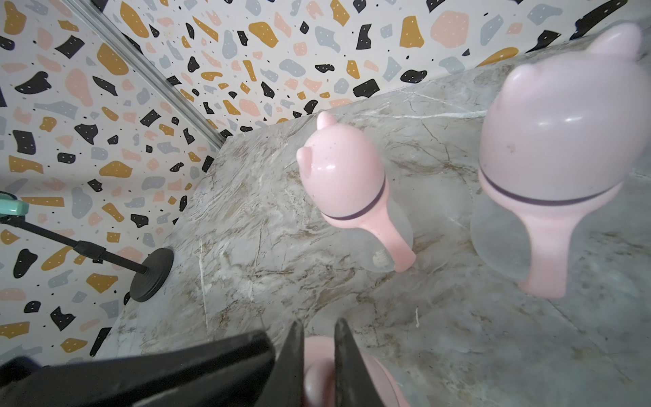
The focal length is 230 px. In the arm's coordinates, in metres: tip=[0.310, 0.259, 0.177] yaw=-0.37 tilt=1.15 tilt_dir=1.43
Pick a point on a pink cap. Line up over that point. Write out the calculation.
Pink cap: pixel (318, 373)
Where the gripper would land: (405, 362)
Error right in the picture ~ 0.005 m (measured parallel to the ground, though from here the point appears left of the landing spot)
Error up in the picture ~ -0.013 m
Picture right, in the arm's axes = (cos(yaw), sin(yaw)) = (cos(-0.37), sin(-0.37)) = (0.932, -0.362)
Picture up, in the arm's axes = (-sin(yaw), cos(yaw)) = (0.362, 0.932)
Move = error right * picture right + error up * picture up = 0.005 * (0.932, -0.362) + (-0.013) * (0.362, 0.932) = (0.000, -0.014) m
Goal = tip + move = (0.310, 0.259) + (0.000, -0.014) = (0.310, 0.245) m
Distance to move = sqrt(0.000**2 + (-0.014)**2) = 0.014 m
Lined up before moving (within 0.02 m)? 0.014 < 0.02, so yes
